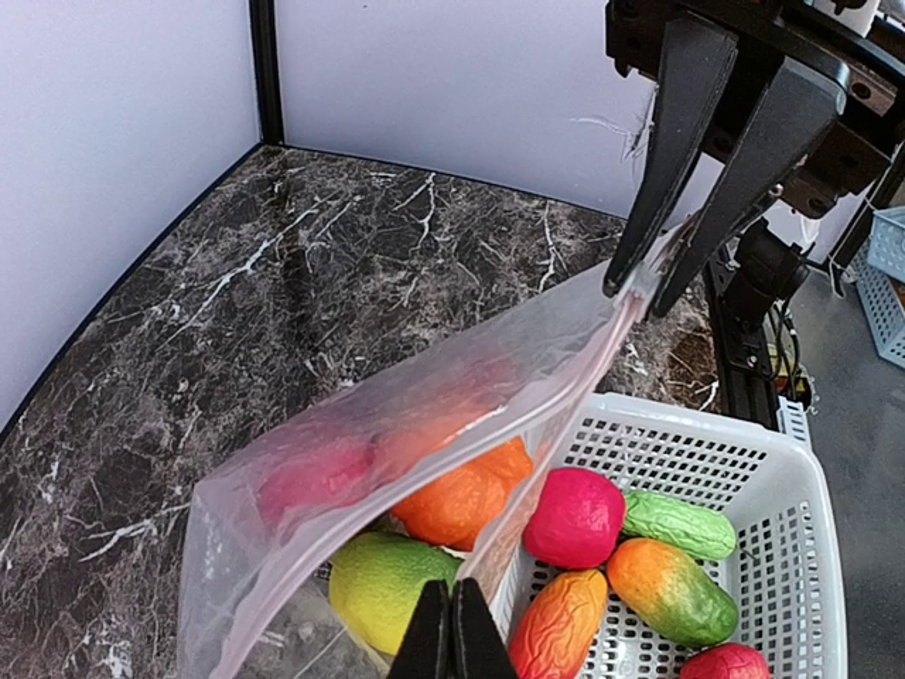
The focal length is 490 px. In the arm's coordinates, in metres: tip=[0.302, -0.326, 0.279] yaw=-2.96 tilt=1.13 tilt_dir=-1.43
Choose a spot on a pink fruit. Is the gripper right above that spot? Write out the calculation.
Pink fruit: pixel (573, 529)
Where the gripper would land: (419, 661)
Gap right in the image ≈ 0.099 m
Gap up in the image ≈ 0.079 m
Image right, in the arm's axes = (cos(yaw), sin(yaw)) = (cos(-2.96), sin(-2.96)) = (-0.984, -0.181)
Image up, in the arm's axes = (-sin(yaw), cos(yaw)) = (0.181, -0.984)
Move = gap right * image right + gap up * image up = 0.099 * (-0.984, -0.181) + 0.079 * (0.181, -0.984) = (-0.083, -0.096) m
Goal = tip + move = (0.302, -0.326) + (-0.083, -0.096) = (0.219, -0.422) m
Length of the move = sqrt((-0.083)^2 + (-0.096)^2) = 0.127 m
Lined up (within 0.02 m)? 0.127 >= 0.02, so no
